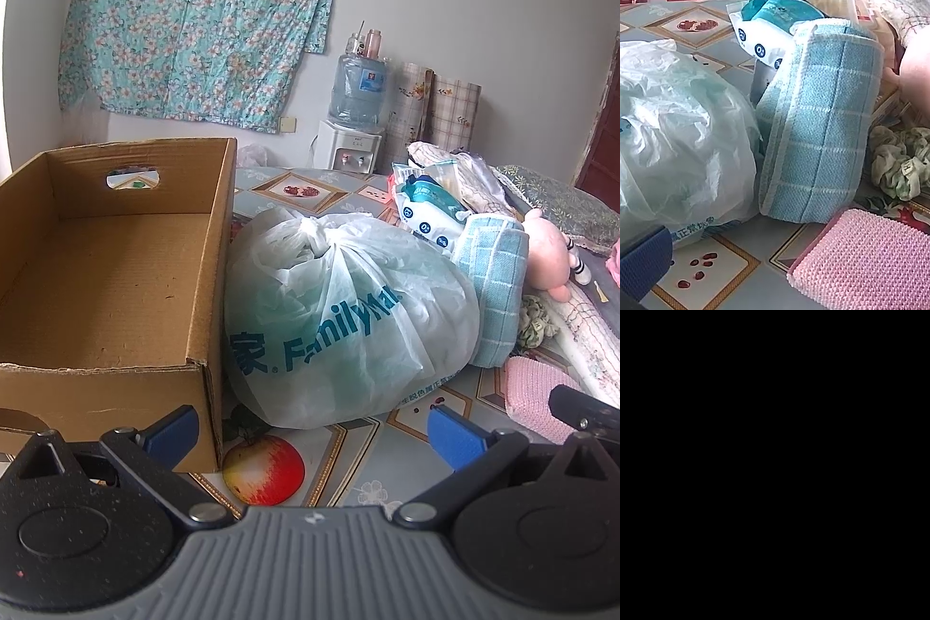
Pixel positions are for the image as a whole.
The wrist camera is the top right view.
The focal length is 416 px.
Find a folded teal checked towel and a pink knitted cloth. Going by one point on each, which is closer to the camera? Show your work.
Folded teal checked towel: pixel (819, 127), depth ≈ 28.8 cm
Pink knitted cloth: pixel (874, 277), depth ≈ 23.7 cm
Compare the depths: 23.7 < 28.8
Closer to the camera: pink knitted cloth
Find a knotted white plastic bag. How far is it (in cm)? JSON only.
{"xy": [620, 148], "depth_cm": 23.4}
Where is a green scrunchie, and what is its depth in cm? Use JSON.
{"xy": [913, 165], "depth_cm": 31.3}
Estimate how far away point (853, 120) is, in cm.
29.5
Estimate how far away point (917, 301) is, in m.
0.224
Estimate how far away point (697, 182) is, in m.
0.246
